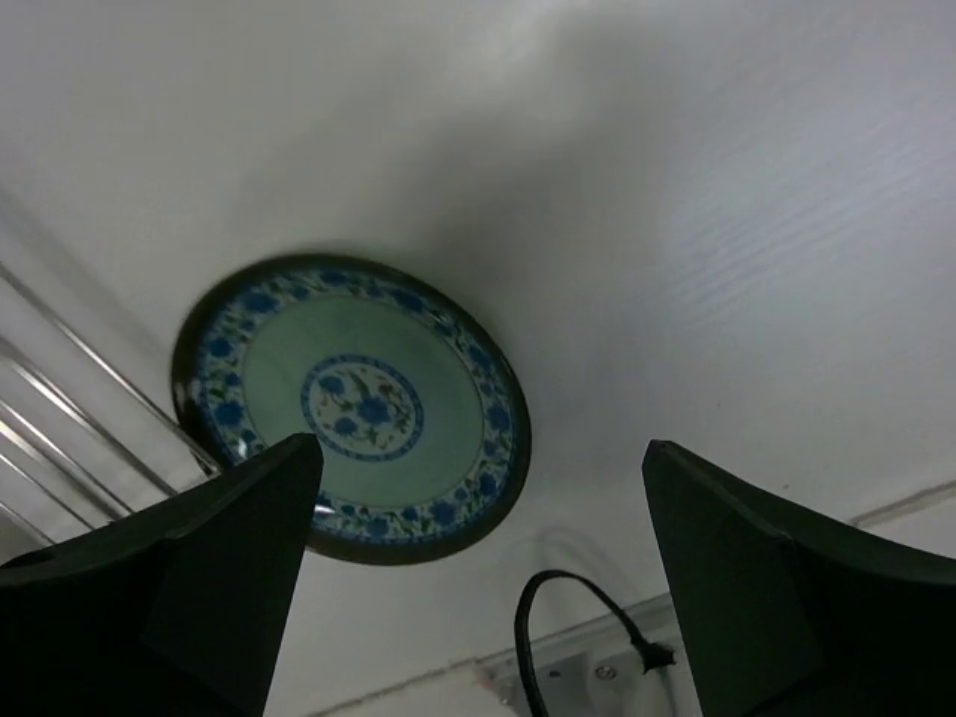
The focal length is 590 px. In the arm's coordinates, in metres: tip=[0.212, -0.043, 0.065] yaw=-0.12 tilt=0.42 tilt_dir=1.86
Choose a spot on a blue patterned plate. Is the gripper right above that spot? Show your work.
Blue patterned plate: pixel (344, 350)
Spot straight below the gripper: (518, 322)
Error right in the picture ≈ -0.070 m
Error up in the picture ≈ -0.014 m
Picture right, in the arm's axes = (cos(yaw), sin(yaw)) = (cos(-0.12), sin(-0.12)) = (0.993, -0.120)
Picture up, in the arm's axes = (-sin(yaw), cos(yaw)) = (0.120, 0.993)
Move = error right · picture right + error up · picture up = -0.070 · (0.993, -0.120) + (-0.014) · (0.120, 0.993) = (-0.071, -0.006) m
Goal = tip + move = (0.212, -0.043) + (-0.071, -0.006) = (0.141, -0.049) m
Distance to move = √((-0.071)² + (-0.006)²) = 0.071 m
Lined up (within 0.02 m)? 0.071 ≥ 0.02, so no
